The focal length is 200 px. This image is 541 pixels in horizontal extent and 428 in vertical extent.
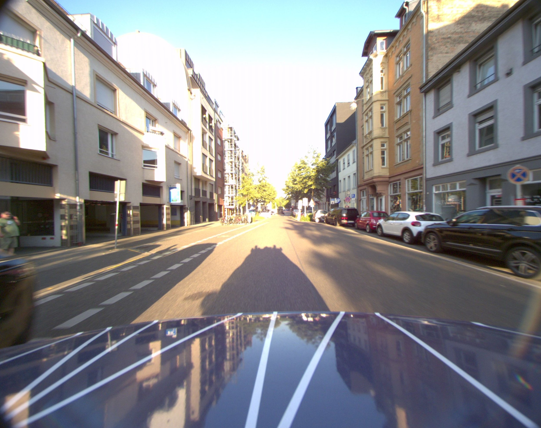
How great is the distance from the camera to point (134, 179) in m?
13.9

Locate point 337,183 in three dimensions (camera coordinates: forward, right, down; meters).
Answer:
(33.68, 11.58, -5.13)

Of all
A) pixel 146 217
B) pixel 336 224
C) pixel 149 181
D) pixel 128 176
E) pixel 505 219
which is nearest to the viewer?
pixel 505 219

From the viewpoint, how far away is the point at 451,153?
11.2 m

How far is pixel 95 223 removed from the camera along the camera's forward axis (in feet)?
70.8

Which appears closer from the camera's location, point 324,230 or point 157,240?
point 157,240

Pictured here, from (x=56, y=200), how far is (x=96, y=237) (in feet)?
16.5

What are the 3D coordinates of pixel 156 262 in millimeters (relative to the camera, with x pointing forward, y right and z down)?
(7413, -4154, 1758)

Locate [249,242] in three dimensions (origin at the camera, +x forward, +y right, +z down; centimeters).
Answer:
(1086, -112, 152)

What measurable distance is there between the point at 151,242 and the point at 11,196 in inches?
217

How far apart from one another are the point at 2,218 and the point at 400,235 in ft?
51.1

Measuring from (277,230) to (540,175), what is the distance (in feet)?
44.2

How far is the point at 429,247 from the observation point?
7057 mm

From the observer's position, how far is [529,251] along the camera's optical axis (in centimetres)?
419

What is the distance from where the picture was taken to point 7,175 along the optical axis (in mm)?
8577

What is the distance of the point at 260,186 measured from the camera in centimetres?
3645

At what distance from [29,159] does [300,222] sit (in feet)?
70.8

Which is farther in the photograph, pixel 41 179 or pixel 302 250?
pixel 41 179

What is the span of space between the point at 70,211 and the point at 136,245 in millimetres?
3172

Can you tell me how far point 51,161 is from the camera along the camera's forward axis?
8.94m

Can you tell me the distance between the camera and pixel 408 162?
49.3 feet

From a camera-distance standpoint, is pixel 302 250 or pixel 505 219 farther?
pixel 302 250

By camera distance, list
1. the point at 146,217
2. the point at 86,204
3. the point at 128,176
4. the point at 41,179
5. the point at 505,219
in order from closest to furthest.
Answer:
the point at 505,219
the point at 41,179
the point at 86,204
the point at 128,176
the point at 146,217
